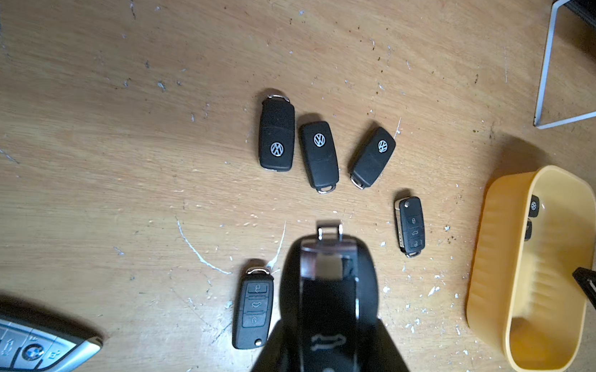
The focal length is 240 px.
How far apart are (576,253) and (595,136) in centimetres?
26.9

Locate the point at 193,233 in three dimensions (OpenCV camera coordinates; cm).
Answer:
(-9.3, 4.1, 23.0)

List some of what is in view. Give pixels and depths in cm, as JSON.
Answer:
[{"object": "car key", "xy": [328, 273], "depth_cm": 7.4}, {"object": "yellow box", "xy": [494, 273], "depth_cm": 28.3}, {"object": "desk", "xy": [120, 105], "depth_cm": 21.9}, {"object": "loose keys", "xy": [319, 153], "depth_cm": 24.6}]

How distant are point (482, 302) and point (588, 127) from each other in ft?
1.362

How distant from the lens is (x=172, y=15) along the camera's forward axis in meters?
0.230

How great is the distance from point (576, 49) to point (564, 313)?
43.5 centimetres

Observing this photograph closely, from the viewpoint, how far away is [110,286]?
0.703 feet

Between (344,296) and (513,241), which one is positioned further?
(513,241)

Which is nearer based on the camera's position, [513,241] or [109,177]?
[109,177]

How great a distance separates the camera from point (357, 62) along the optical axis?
27.8 cm

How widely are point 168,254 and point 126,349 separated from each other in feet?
0.256

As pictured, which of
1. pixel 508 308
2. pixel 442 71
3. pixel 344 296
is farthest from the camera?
pixel 442 71

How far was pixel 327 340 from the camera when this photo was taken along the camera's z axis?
2.86 inches

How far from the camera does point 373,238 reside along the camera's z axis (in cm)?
27.9

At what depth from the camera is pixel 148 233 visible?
0.727ft

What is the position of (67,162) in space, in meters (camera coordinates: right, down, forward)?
(-0.177, -0.016, 0.209)

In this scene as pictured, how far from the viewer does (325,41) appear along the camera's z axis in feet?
0.878

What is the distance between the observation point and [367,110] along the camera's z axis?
11.03 inches
